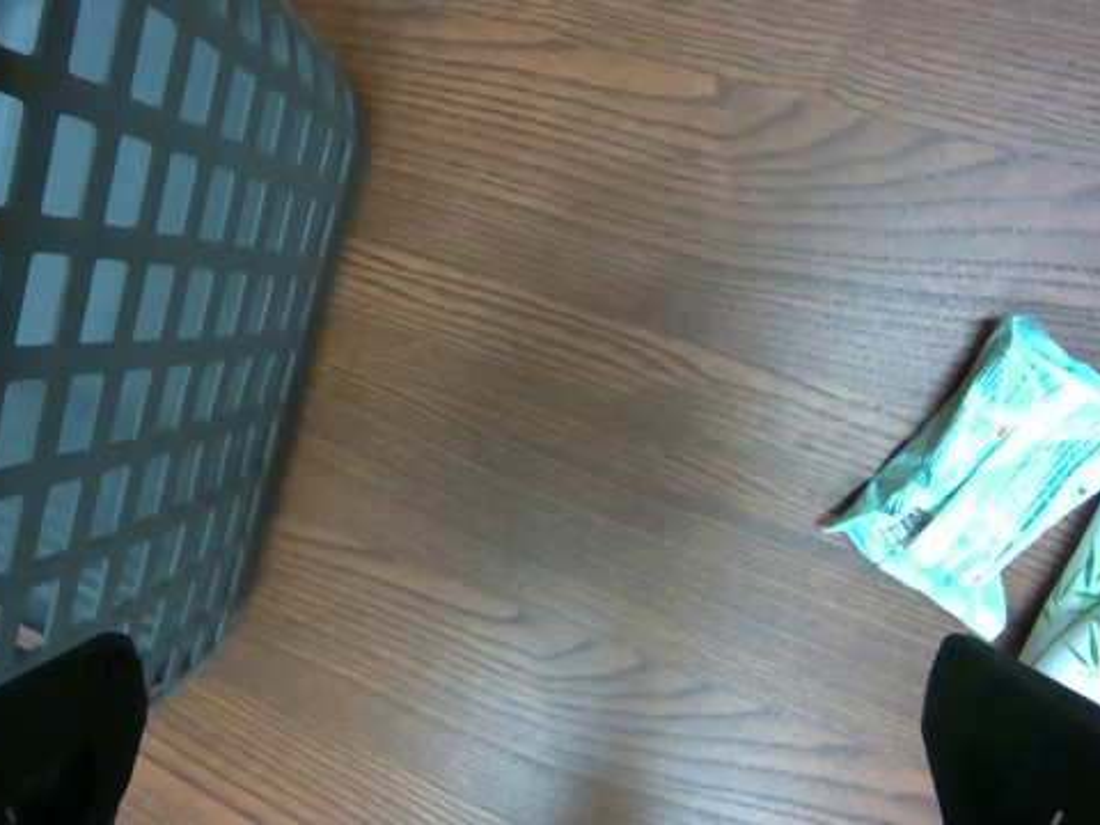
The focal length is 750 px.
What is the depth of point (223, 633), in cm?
42.7
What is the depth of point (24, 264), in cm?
18.8
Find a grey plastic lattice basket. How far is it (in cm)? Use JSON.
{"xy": [101, 147], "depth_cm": 20.0}
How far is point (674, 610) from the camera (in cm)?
38.1
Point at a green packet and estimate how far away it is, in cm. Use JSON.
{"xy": [1039, 431], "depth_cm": 30.5}
